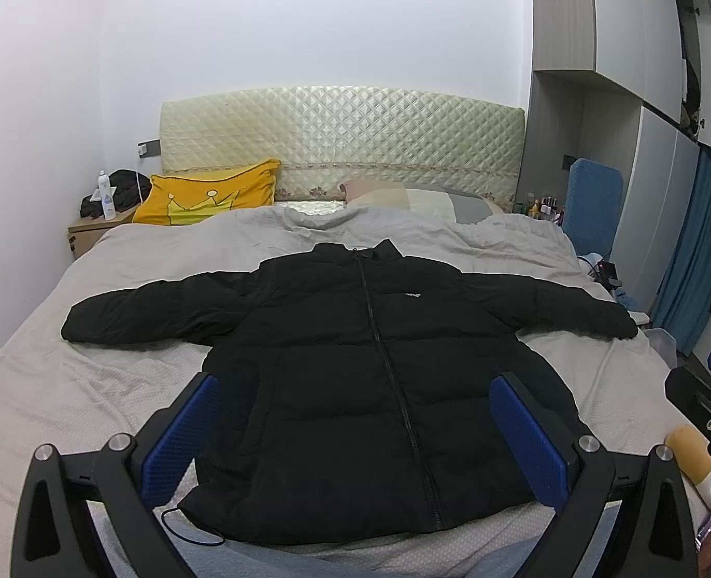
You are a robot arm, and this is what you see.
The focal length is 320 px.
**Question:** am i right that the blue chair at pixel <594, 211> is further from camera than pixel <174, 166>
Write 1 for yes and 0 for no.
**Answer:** 0

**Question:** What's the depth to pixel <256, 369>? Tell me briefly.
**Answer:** About 450 millimeters.

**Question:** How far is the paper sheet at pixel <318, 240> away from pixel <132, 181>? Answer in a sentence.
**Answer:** I can't see the paper sheet here.

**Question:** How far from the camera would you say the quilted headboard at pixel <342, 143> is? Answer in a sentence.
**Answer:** It's roughly 1248 millimeters from the lens.

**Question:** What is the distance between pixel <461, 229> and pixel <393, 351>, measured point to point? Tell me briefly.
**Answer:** 597 millimeters or so.

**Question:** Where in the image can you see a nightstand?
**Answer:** <94, 226>

